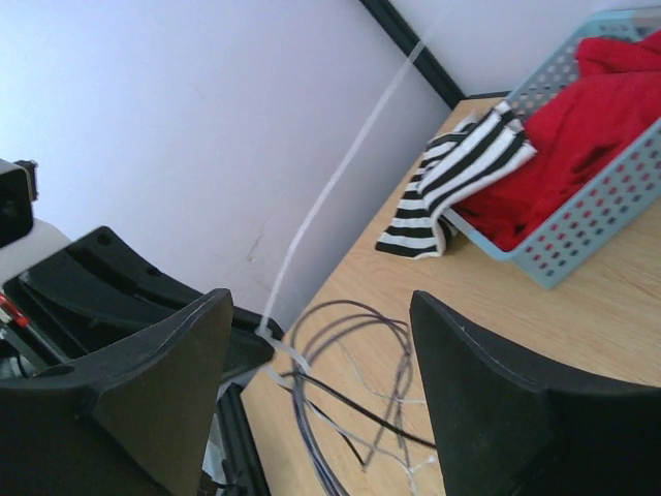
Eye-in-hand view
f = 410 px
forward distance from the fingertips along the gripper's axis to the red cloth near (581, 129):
297 mm
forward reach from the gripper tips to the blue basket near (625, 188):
199 mm
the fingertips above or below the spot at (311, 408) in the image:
above
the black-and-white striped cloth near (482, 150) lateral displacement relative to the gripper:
right by 191 mm
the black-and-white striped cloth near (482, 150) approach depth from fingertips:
334 mm
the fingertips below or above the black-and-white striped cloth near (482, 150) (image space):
below
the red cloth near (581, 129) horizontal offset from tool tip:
right by 275 mm
